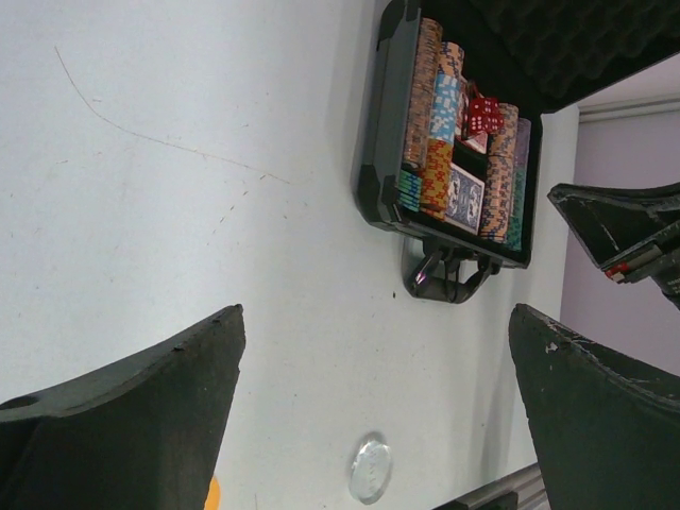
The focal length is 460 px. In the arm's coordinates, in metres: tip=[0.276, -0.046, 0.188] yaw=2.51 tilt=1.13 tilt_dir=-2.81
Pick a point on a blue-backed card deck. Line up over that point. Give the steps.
Blue-backed card deck: at (464, 186)
Spot straight below the gripper: (134, 282)
Offset right in the picture ~ 0.352 m
Offset up in the picture ~ 0.085 m
Picture right, in the arm's axes = (cos(yaw), sin(yaw)) = (cos(2.51), sin(2.51)) = (-0.807, 0.590)
Picture up, in the arm's axes = (-sin(yaw), cos(yaw)) = (-0.590, -0.807)
Move = offset right * picture right + offset up * picture up = 0.352 * (-0.807, 0.590) + 0.085 * (-0.590, -0.807) = (-0.334, 0.139) m
New position = tip + move = (0.276, -0.046) + (-0.334, 0.139) = (-0.058, 0.093) m
Distance to move = sqrt((-0.334)**2 + 0.139**2) = 0.362 m
Lined up to begin with (within 0.02 m)? 0.362 >= 0.02, so no
